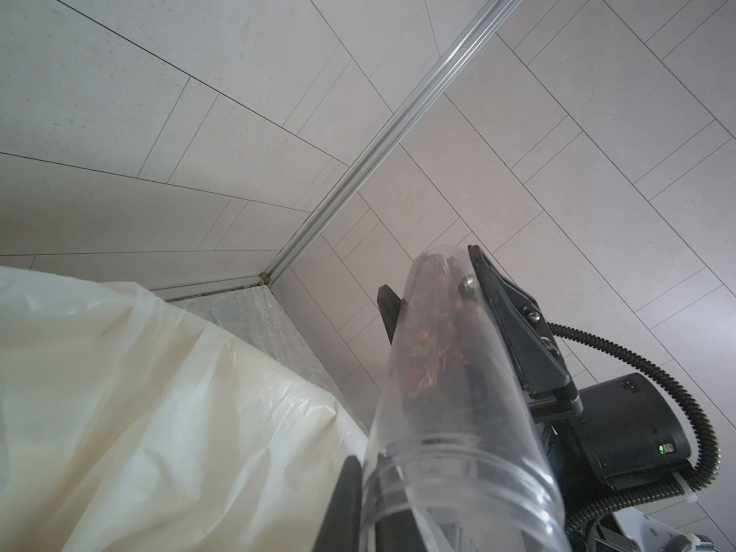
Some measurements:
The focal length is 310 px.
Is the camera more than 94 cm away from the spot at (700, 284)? no
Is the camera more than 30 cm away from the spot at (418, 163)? yes
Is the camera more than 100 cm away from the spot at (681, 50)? no
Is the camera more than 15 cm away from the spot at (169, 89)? yes
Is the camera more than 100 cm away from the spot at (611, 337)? no
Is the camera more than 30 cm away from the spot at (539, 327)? no
